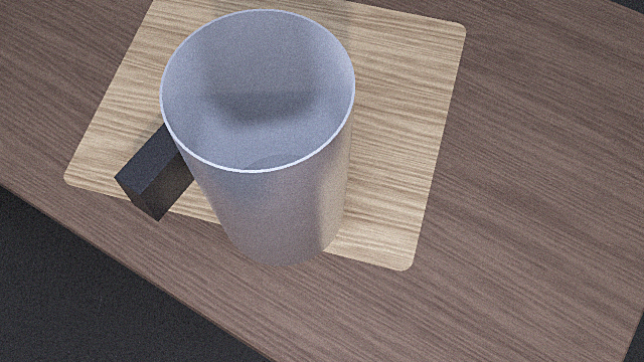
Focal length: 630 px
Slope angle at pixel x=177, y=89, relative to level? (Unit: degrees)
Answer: 89 degrees
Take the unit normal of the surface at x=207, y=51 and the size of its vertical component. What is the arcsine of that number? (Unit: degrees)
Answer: 1 degree
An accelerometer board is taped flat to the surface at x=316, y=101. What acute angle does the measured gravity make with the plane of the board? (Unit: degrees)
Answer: 2 degrees
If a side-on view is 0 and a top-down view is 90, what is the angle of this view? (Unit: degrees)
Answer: 64 degrees
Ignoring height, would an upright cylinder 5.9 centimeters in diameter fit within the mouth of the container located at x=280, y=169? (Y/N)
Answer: Y
